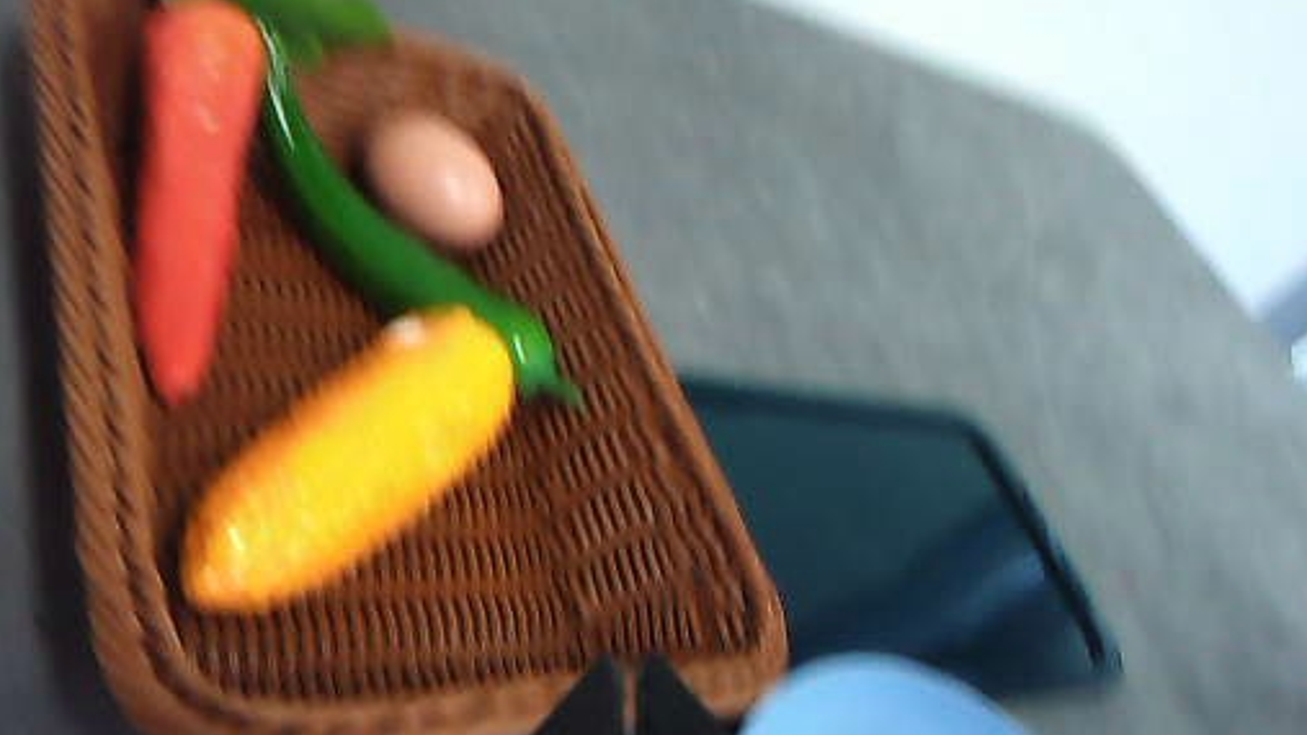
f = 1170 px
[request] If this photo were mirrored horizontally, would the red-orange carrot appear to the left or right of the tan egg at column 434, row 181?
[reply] right
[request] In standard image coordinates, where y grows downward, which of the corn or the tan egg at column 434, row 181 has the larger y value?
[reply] the corn
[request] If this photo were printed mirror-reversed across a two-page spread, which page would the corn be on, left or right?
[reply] right
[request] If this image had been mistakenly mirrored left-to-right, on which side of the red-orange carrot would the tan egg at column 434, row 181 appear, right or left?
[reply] left
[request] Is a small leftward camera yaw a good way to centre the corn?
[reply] yes
